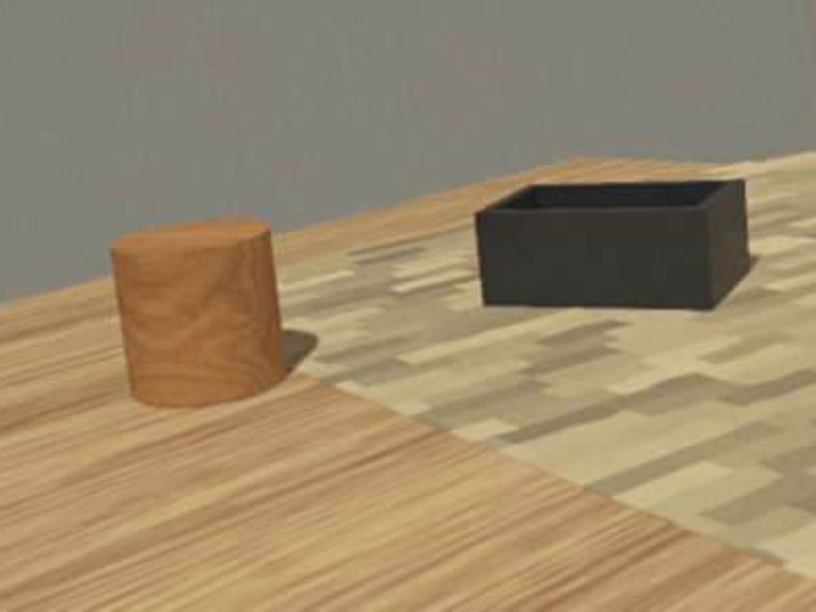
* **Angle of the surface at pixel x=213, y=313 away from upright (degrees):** 0
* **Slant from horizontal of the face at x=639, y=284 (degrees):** 90
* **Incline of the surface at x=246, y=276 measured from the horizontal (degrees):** 90
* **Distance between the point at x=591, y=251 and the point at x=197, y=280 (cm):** 15.1
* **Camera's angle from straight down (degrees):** 76
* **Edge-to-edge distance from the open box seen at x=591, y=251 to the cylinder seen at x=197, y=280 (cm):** 8.9
